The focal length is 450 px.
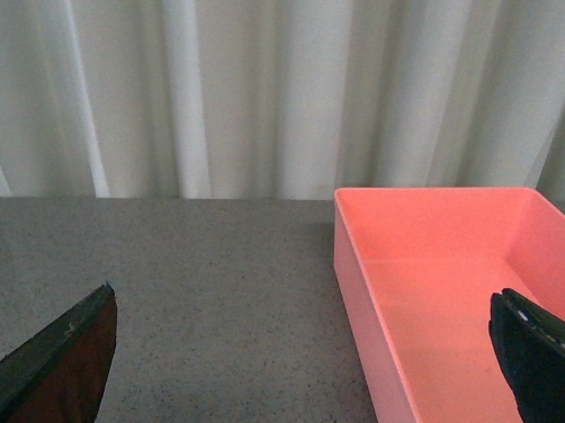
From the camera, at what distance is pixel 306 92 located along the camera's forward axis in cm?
61.3

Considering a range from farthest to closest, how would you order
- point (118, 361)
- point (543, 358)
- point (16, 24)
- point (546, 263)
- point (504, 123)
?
point (504, 123)
point (16, 24)
point (546, 263)
point (118, 361)
point (543, 358)

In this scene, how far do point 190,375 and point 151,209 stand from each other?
1.002ft

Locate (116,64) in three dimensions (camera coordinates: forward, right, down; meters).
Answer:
(0.587, -0.224, -0.199)

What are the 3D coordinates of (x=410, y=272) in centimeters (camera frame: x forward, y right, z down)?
(55.2, 15.4, 7.4)

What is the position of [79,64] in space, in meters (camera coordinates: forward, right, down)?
(0.561, -0.264, -0.191)

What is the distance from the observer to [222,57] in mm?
584

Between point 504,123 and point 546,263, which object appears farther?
point 504,123

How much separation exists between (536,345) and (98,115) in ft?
2.04

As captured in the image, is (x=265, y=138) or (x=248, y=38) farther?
(x=265, y=138)

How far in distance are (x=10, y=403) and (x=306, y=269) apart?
0.49 m

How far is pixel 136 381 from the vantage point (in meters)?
0.41

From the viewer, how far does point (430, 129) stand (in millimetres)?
639

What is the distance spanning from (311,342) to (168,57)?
16.14 inches

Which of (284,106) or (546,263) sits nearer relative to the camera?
(546,263)

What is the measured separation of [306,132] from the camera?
645 mm

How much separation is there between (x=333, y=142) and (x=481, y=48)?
23.3 centimetres

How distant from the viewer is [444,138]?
2.163 feet

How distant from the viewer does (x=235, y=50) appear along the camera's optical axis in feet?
1.93

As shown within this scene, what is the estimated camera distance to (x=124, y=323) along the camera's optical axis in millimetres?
467

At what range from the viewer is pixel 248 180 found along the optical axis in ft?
2.34

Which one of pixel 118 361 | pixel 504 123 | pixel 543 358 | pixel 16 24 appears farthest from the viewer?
pixel 504 123

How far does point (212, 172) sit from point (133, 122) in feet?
0.45
